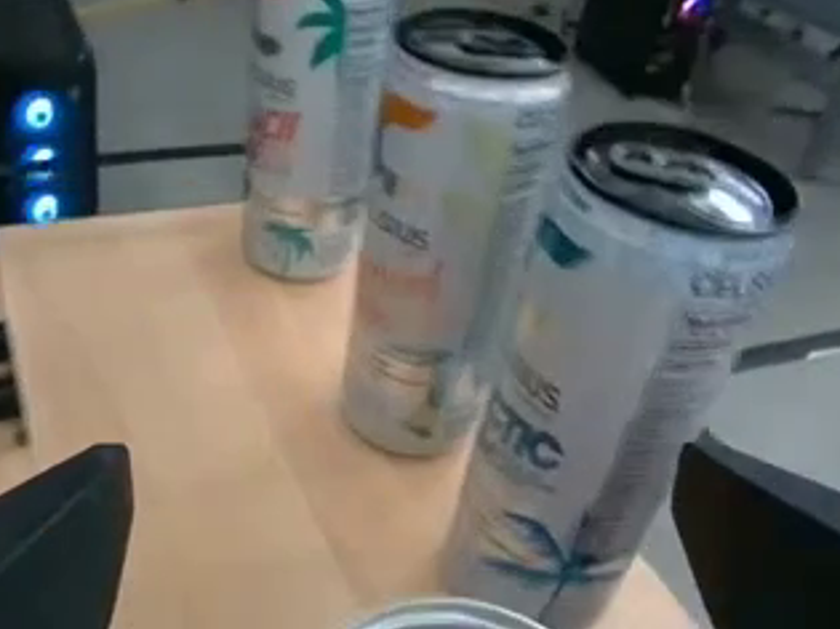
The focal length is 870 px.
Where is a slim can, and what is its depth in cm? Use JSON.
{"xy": [662, 222], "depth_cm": 18.4}
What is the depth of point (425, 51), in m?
0.251
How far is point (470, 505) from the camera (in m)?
0.264
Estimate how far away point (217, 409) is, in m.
0.348
